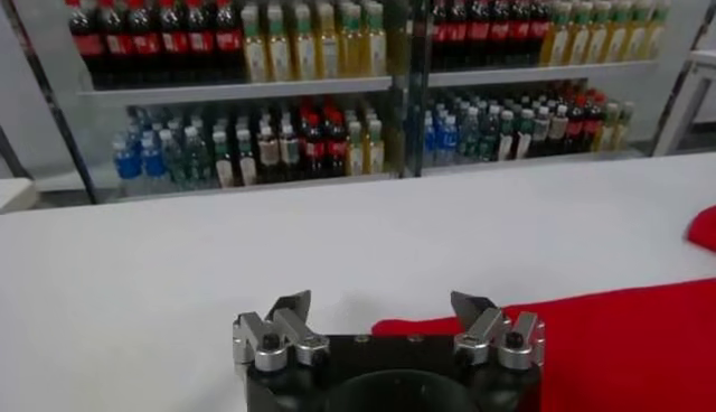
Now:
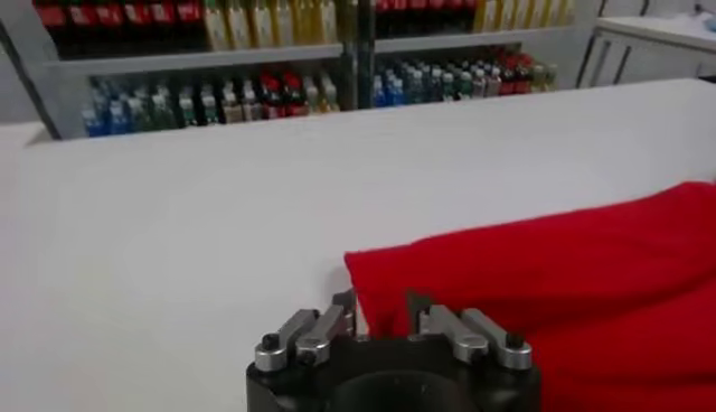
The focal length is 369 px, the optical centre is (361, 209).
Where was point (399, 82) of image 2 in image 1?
[452, 118]
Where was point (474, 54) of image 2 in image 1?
[536, 89]
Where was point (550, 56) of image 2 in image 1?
[627, 93]
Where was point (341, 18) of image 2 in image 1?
[392, 49]
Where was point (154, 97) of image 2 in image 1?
[187, 130]
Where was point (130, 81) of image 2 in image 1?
[165, 110]
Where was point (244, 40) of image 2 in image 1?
[285, 71]
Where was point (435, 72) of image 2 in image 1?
[493, 108]
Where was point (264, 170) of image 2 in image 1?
[292, 277]
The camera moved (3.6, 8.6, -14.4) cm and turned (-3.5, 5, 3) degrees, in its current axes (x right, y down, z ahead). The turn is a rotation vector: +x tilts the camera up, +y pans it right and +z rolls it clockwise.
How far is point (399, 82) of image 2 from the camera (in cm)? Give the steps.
In image 1: (452, 118)
Lens distortion: small
Without the rotation = (452, 118) rotated by (3.5, -5, -3) degrees = (414, 92)
Shift in x = 414 − 399 = 15 px
Pixels from centre = 414 − 361 = 53 px
Depth = (focal length × move right − pixels from centre × move ahead) / shift = (369 × 3.6 − 53 × (-14.4)) / 15 = (1328.4 − (-763.2)) / 15 = 2091.6 / 15 = 139.4 cm
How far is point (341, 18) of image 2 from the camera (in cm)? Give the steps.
In image 1: (392, 49)
Lens distortion: small
Without the rotation = (392, 49) rotated by (3.5, -5, -3) degrees = (351, 21)
Shift in x = 351 − 341 = 10 px
Pixels from centre = 351 − 361 = -10 px
Depth = (focal length × move right − pixels from centre × move ahead) / shift = (369 × 3.6 − (-10) × (-14.4)) / 10 = (1328.4 − 144) / 10 = 1184.4 / 10 = 118.4 cm
